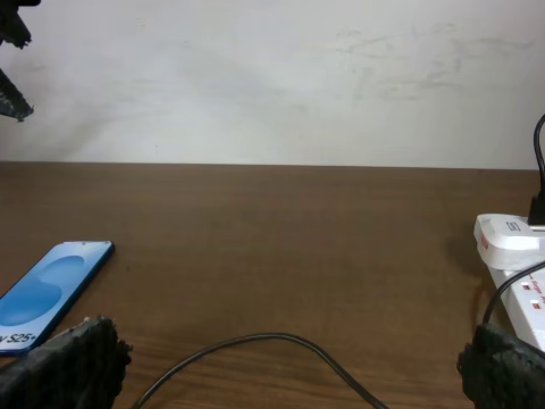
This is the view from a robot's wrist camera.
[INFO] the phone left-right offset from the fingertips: 25.0 cm left
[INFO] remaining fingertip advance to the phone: 17.8 cm
